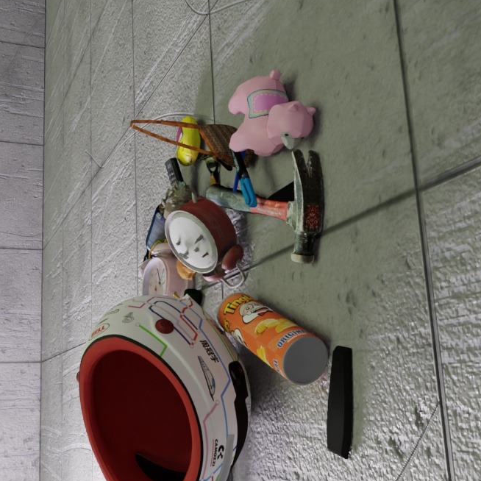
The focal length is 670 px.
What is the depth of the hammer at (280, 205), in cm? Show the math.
Opposite edges: (205, 196), (324, 196)
Physical size across the view ≈ 17.3 cm
Size in pixels = 324 - 205 = 119 px
Depth = focal length * physical size / size in pixels = 670 * 17.3 / 119 = 97.4 cm
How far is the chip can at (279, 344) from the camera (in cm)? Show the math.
Opposite edges: (224, 299), (322, 374)
Physical size across the view ≈ 16.4 cm
Size in pixels = sqrt((322 - 224)^2 + (374 - 299)^2) = 123 px
Depth = focal length * physical size / size in pixels = 670 * 16.4 / 123 = 89.3 cm
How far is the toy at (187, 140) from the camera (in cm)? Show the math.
Opposite edges: (193, 116), (186, 166)
Physical size across the view ≈ 9.2 cm
Size in pixels = sqrt((193 - 186)^2 + (166 - 116)^2) = 50 px
Depth = focal length * physical size / size in pixels = 670 * 9.2 / 50 = 123.3 cm
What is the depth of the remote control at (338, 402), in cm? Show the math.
Opposite edges: (340, 346), (339, 455)
Physical size across the view ≈ 12.7 cm
Size in pixels = sqrt((340 - 339)^2 + (455 - 346)^2) = 109 px
Depth = focal length * physical size / size in pixels = 670 * 12.7 / 109 = 78.1 cm
